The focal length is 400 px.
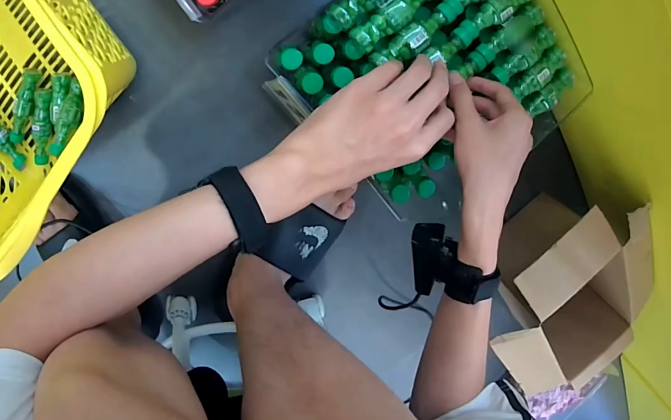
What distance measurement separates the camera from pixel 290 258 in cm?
47.0

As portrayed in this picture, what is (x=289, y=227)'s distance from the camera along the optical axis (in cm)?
46.5

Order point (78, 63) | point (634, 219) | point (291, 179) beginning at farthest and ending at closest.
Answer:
1. point (634, 219)
2. point (291, 179)
3. point (78, 63)

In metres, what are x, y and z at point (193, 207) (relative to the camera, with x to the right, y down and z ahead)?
(-0.099, -0.001, 0.263)

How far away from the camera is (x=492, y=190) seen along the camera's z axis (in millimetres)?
319

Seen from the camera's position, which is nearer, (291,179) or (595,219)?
(291,179)

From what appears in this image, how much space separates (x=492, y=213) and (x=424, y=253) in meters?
0.083

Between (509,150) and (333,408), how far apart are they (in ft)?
0.830

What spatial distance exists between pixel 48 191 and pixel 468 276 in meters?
0.346

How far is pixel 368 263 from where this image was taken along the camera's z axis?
594 millimetres

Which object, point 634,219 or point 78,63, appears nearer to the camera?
point 78,63

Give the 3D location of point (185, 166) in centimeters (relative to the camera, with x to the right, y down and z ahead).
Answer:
(-19.4, -5.6, 48.1)

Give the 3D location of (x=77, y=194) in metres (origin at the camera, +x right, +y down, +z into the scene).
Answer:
(-0.346, -0.019, 0.449)

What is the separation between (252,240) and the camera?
289 mm

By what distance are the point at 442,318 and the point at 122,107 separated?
0.452 meters

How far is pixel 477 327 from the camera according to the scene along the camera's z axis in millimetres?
347

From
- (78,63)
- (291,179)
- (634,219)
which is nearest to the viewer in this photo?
(78,63)

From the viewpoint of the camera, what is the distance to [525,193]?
606mm

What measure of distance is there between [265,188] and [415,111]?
129mm

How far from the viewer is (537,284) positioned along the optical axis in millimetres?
442

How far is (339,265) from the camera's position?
0.602 meters

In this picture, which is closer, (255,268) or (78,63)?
(78,63)

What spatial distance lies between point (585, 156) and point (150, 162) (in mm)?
622
